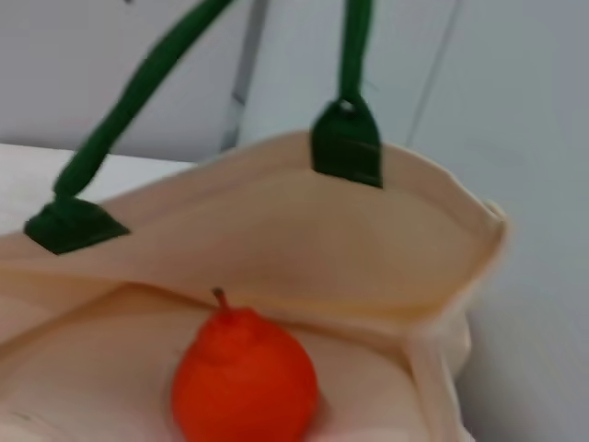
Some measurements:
The distance from pixel [387, 405] to the orange located at [244, 381] is 10.5 centimeters.
Measured from the camera, pixel [240, 65] is 81.2 centimeters away.
The camera is separated from pixel [567, 412] by 37.0 centimeters.
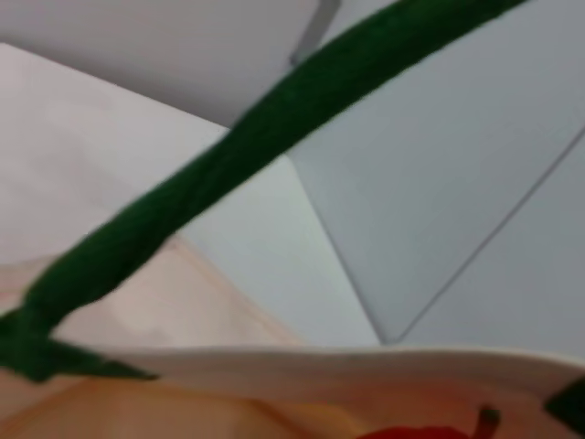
The distance from pixel [456, 206] to pixel [441, 306] is 8.1 centimeters.
Measured from the camera, pixel [441, 306] is 43.6 centimeters away.
The camera is separated from pixel [550, 263] by 36.9 centimeters.
